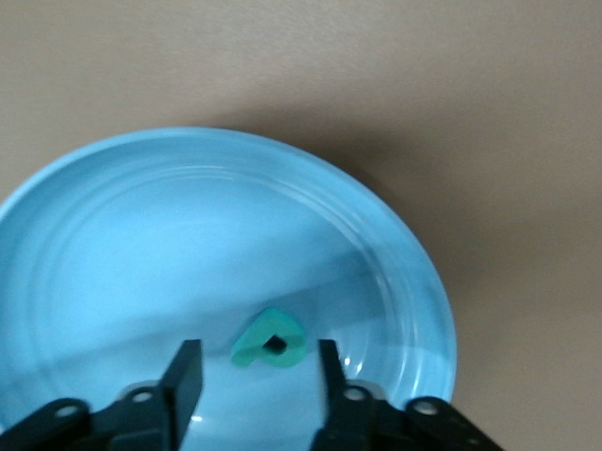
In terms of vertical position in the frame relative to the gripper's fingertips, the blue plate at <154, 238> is further up.
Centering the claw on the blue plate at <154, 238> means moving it 1.7 inches to the left and 2.0 inches up.
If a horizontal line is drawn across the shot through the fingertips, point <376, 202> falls above it.
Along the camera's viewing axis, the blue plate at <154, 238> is 6.4 inches out.
